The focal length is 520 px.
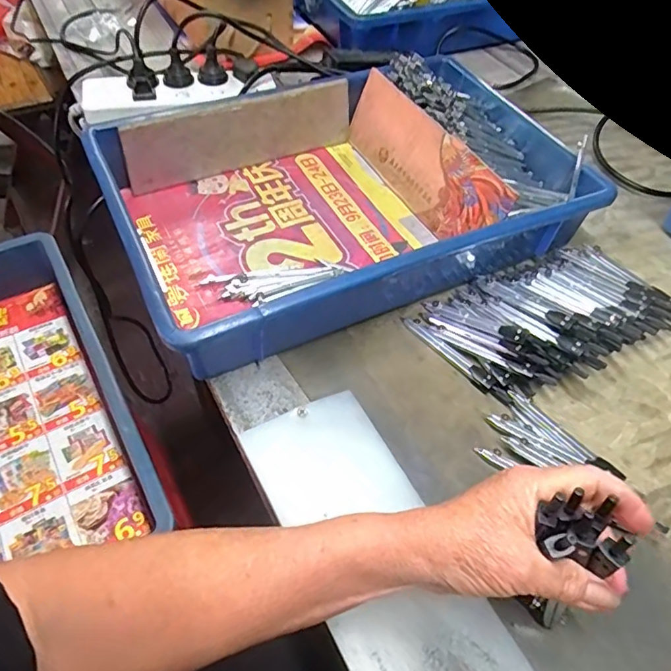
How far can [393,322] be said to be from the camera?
467mm

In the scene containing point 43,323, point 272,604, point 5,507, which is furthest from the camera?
point 43,323

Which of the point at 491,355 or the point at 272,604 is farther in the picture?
the point at 491,355

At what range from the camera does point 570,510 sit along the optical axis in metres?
0.266

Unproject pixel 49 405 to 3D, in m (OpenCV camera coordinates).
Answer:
(-0.313, 0.076, 0.573)

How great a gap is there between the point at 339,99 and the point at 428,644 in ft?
1.689

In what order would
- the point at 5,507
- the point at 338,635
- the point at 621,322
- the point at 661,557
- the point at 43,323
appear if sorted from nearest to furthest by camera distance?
the point at 338,635 → the point at 661,557 → the point at 621,322 → the point at 5,507 → the point at 43,323

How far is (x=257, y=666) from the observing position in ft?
1.249

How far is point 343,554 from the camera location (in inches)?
10.55

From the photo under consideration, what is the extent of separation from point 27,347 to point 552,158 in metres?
0.620

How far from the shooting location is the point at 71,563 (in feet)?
0.826

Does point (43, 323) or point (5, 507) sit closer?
point (5, 507)

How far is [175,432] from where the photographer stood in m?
1.099

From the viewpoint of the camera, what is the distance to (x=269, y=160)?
57.9cm

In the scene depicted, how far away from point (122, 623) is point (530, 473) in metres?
0.212

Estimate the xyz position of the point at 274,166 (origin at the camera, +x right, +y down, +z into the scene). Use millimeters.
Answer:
(-67, -186, 574)

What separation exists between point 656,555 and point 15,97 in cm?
100.2

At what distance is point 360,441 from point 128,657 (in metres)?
0.192

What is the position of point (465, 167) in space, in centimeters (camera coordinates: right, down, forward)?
(12.0, -15.5, 48.3)

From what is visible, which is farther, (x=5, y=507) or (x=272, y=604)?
(x=5, y=507)

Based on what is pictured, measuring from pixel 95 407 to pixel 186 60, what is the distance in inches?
17.24

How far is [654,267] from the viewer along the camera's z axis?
1.705 ft

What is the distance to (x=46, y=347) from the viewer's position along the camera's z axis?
2.024 feet
